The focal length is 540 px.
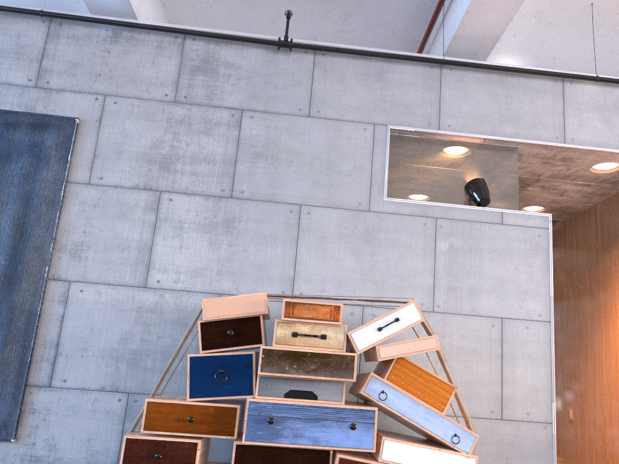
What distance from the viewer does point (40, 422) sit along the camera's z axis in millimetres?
3413

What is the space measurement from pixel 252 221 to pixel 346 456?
175cm

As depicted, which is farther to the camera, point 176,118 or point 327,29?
point 327,29

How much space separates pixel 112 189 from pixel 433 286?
7.81ft

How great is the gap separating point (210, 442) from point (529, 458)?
6.97ft

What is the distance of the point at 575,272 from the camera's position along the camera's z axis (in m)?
5.71

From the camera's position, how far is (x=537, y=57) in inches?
204

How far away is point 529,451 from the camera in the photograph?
11.9 feet

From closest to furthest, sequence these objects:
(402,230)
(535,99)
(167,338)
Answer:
(167,338)
(402,230)
(535,99)

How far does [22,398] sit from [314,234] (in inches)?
85.6

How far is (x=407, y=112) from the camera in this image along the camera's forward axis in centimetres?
412

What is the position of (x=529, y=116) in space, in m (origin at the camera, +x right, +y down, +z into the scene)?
(1.55, -1.00, 4.20)

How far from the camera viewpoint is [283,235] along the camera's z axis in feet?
12.5

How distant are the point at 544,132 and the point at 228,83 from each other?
2472 mm

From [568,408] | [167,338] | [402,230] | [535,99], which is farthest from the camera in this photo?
[568,408]

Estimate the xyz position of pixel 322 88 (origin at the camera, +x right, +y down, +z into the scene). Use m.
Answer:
(-0.08, -1.19, 4.10)

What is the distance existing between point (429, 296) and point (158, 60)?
2681 millimetres

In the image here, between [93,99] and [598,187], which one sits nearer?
[93,99]

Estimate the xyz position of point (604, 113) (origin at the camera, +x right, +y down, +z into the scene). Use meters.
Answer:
(2.17, -1.04, 4.27)

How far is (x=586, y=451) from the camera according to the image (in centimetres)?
520

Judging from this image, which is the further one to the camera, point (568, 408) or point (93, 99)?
point (568, 408)

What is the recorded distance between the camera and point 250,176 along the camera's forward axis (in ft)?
12.8

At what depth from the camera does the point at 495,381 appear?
146 inches
